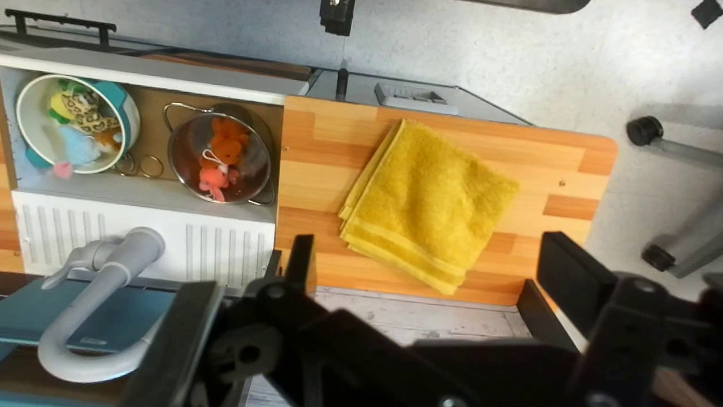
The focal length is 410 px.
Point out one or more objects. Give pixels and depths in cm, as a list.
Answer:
- pink plushie (214,178): 55.3 cm
- wooden counter (310,170): 49.9 cm
- leopard-spotted plushie (87,111): 49.7 cm
- yellow towel (428,204): 48.7 cm
- metal pot (253,161): 56.5 cm
- light blue plushie (77,146): 52.2 cm

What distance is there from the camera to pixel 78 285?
0.490 m

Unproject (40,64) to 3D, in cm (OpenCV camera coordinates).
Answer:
(-35.6, -15.5, 46.1)

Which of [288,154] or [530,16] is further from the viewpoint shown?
[530,16]

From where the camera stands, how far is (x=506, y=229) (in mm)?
521

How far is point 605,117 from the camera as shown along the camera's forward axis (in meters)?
1.052

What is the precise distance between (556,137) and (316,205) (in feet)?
0.968

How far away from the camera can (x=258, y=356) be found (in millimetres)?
95

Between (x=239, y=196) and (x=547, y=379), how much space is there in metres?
0.521

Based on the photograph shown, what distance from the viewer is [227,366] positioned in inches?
3.68

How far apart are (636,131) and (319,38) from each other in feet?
2.694

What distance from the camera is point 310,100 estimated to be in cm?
46.5

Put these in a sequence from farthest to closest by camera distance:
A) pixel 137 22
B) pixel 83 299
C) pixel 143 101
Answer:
pixel 137 22
pixel 143 101
pixel 83 299

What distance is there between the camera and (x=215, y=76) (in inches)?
21.23

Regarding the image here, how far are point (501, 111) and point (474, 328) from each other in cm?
36.5

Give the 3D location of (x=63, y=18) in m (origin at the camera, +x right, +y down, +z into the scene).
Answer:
(-0.565, -0.352, 0.790)

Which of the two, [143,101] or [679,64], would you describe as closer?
[143,101]

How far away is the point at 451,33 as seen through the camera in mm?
975
